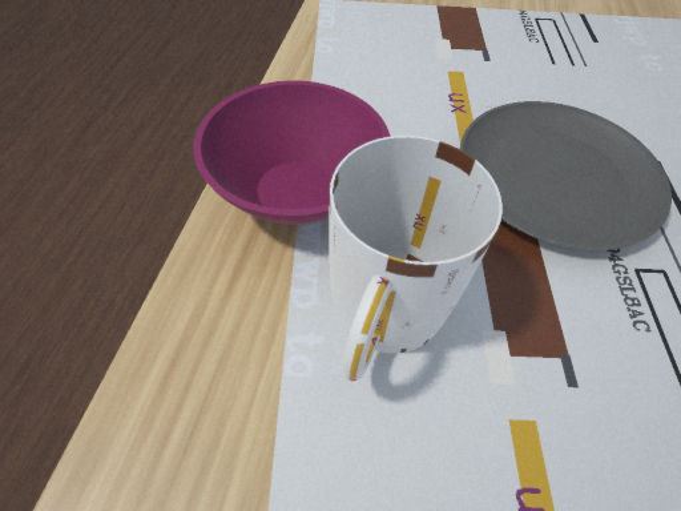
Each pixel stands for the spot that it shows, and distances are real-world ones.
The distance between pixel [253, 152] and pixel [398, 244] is 0.127 metres.
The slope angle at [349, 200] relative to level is 89°.
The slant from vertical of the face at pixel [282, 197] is 90°.
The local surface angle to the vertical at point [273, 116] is 34°.
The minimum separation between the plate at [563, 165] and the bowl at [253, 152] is 0.069 metres.
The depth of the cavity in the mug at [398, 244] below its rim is 0.092 metres.
